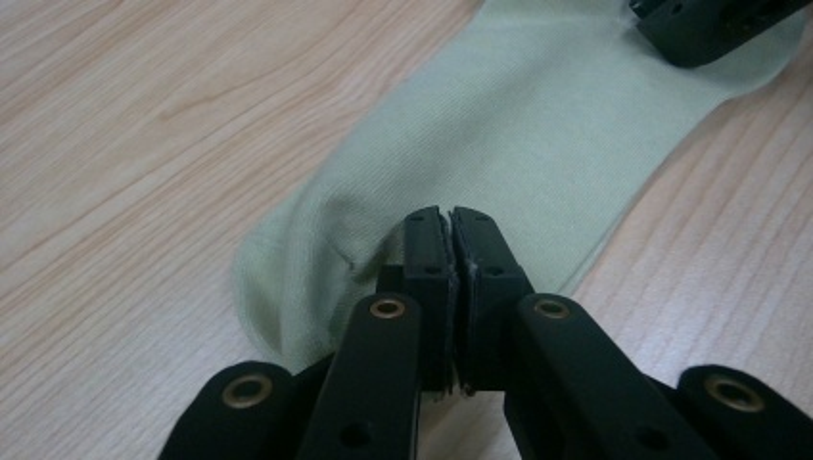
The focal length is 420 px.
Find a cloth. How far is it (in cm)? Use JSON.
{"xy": [526, 133], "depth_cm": 11.3}
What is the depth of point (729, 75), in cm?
13.3
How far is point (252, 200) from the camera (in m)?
0.124
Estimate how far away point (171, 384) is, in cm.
10.5
